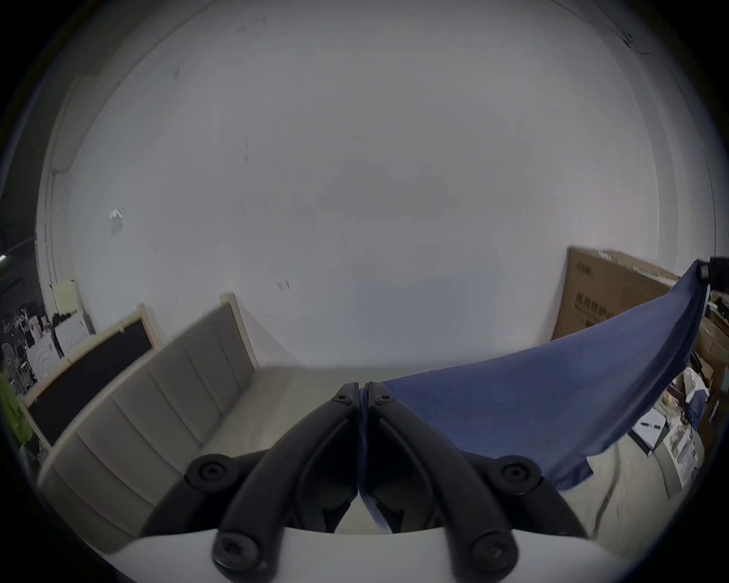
pixel (372, 182) depth - 67.6 centimetres
dist pixel (507, 157) to pixel (494, 226) - 28.8 centimetres
estimated 3D distance, pixel (283, 416) to pixel (499, 279) - 96.4 centimetres
closer to viewer pixel (283, 416) vs pixel (499, 279) - pixel (283, 416)
pixel (372, 182) / pixel (214, 208) distance - 66.6 centimetres
pixel (214, 208) camera distance - 72.7 centimetres
